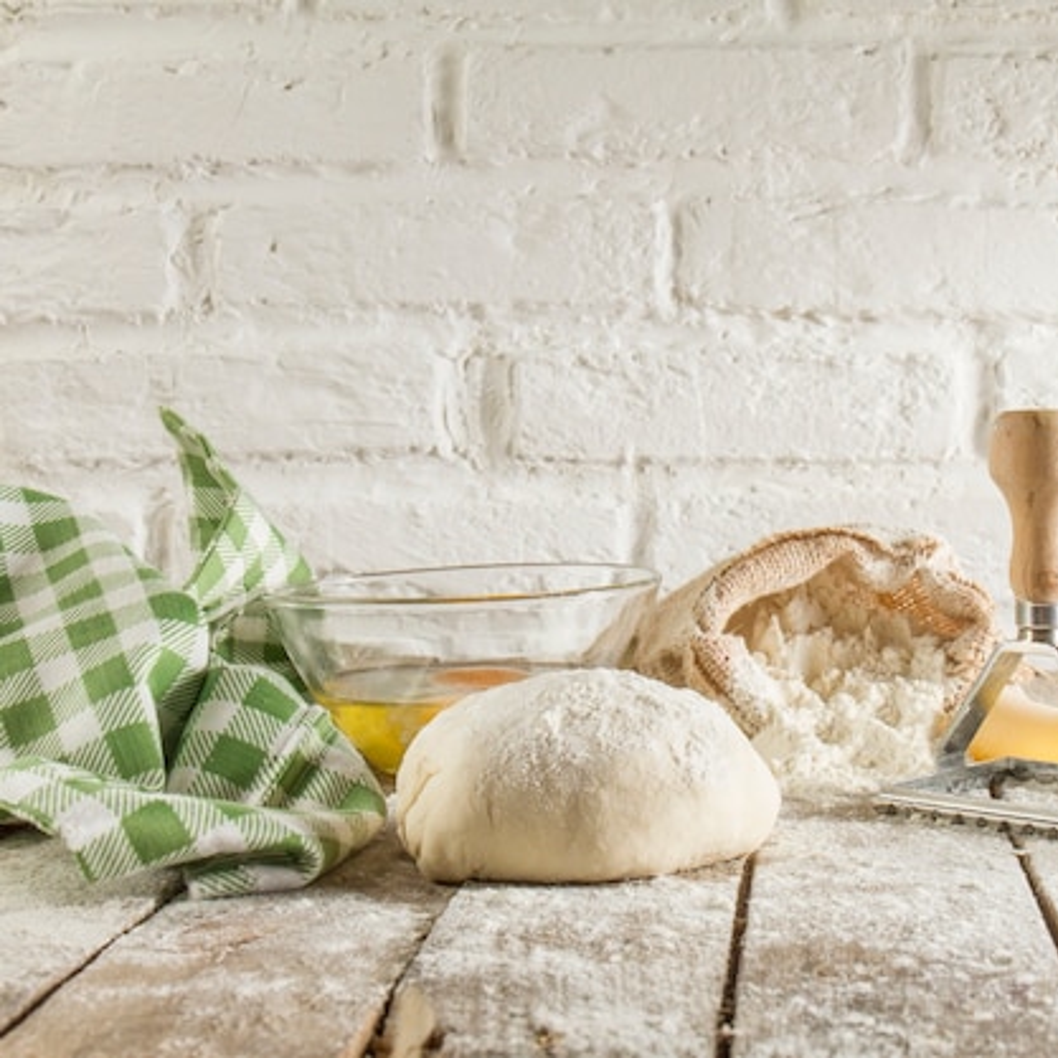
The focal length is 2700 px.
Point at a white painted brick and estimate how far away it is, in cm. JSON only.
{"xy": [734, 394], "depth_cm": 112.4}
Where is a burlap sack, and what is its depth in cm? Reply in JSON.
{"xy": [790, 567], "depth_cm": 94.1}
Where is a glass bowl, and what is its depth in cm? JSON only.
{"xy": [447, 640], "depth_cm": 90.5}
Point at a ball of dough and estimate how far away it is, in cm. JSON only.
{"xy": [579, 782], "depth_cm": 77.3}
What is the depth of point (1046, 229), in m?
1.131
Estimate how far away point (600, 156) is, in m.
1.118
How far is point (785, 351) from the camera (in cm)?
112.6
